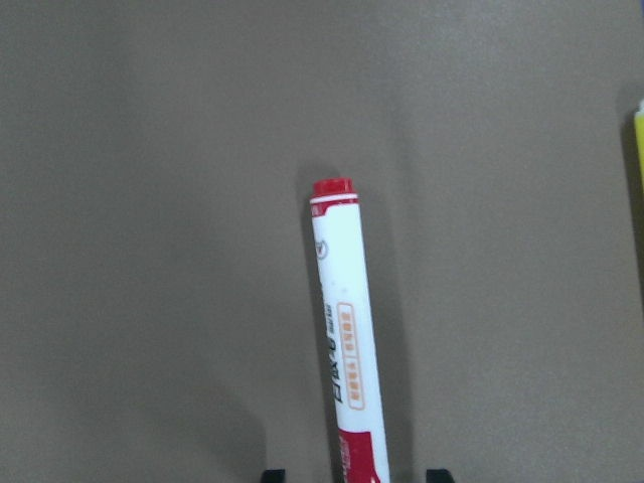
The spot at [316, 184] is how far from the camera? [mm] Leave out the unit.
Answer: 146
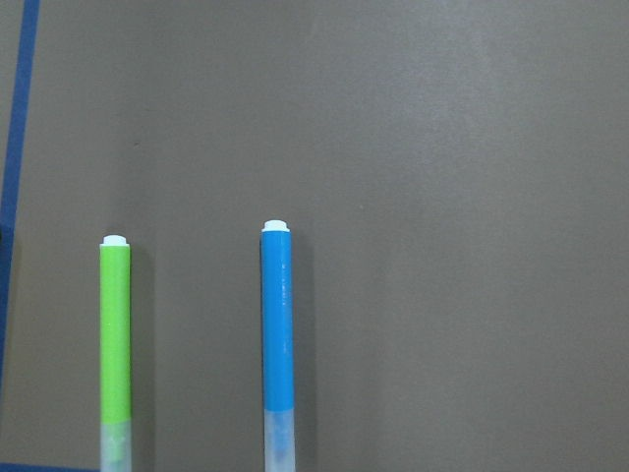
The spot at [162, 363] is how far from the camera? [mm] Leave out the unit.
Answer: 249
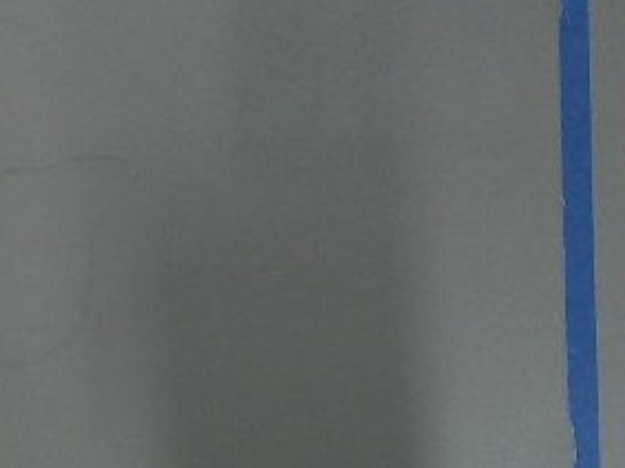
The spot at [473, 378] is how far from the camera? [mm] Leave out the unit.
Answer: 346
